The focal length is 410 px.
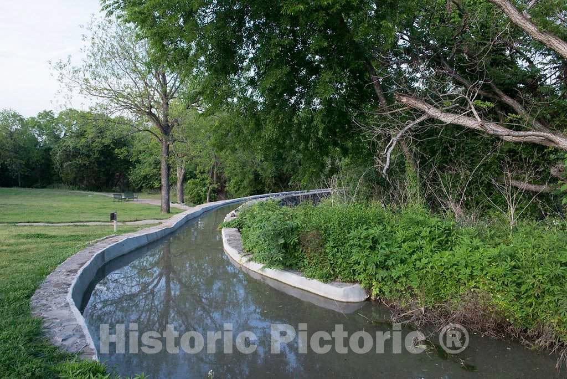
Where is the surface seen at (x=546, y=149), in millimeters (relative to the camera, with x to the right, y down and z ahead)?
(5817, -889, 9055)

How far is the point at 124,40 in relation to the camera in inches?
719

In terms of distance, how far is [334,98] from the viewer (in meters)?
10.0

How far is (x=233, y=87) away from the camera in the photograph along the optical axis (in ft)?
33.8

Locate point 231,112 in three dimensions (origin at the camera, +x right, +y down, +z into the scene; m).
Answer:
(-1.34, -1.99, 10.60)

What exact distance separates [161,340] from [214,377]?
50.7 inches

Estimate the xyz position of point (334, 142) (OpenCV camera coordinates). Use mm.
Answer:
(1376, -1286, 11109)

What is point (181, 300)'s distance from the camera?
704 centimetres

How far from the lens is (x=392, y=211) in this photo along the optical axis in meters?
8.98

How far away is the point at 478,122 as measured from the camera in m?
7.47

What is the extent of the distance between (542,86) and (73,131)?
26.7m

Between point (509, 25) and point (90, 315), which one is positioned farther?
point (509, 25)

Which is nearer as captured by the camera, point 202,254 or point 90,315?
point 90,315

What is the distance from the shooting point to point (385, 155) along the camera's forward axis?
379 inches

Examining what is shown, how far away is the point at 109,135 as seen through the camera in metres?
19.0

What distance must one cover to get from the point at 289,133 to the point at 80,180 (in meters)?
39.1

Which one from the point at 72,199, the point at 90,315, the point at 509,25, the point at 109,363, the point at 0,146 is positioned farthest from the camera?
the point at 0,146

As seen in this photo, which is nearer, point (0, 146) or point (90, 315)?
point (90, 315)

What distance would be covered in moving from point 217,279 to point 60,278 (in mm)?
2860

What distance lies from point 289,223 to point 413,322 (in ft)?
10.0

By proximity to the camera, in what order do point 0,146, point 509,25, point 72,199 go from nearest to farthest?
point 509,25 < point 72,199 < point 0,146

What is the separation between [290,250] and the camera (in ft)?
26.0

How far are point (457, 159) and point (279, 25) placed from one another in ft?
18.0
